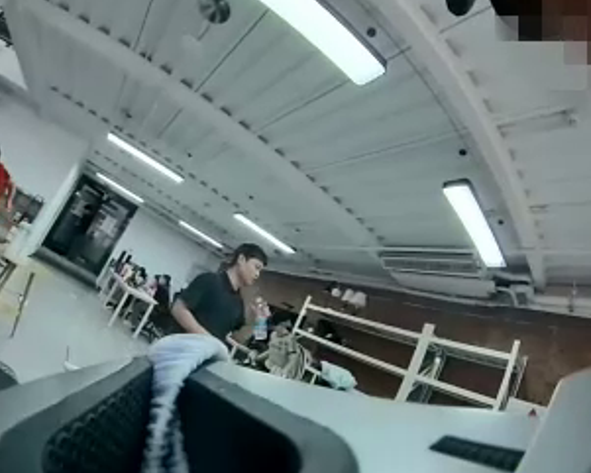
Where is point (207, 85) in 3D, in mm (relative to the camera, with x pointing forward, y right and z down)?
(2561, -748, -1455)

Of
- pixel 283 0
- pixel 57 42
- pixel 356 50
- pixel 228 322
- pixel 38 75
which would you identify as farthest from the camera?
pixel 38 75

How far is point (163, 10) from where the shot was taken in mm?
1793

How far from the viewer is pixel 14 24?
5.441 feet

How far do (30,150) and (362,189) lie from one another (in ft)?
15.287

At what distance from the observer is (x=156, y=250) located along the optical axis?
4648 millimetres

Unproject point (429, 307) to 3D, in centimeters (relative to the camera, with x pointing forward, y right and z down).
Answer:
(449.1, 194.0, 98.7)

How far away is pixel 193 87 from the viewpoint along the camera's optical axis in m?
2.630

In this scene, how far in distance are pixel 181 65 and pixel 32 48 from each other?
82.12 inches

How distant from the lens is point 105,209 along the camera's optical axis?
410.6cm

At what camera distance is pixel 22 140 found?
2.998 meters

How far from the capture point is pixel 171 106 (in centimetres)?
296.5

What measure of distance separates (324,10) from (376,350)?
4.234 meters

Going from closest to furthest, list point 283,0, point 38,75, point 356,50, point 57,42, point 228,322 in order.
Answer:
point 283,0
point 356,50
point 228,322
point 57,42
point 38,75

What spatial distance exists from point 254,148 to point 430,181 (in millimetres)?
1739

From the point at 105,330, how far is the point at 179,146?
305.0 centimetres

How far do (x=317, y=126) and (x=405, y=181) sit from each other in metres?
1.004

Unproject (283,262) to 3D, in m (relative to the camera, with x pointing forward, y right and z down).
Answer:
(5.432, -0.197, 0.451)

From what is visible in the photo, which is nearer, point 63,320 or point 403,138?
point 403,138

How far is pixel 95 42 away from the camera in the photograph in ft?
6.561

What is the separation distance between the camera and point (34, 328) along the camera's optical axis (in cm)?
217.6

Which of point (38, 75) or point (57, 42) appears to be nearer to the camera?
point (57, 42)

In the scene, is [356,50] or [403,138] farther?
[403,138]
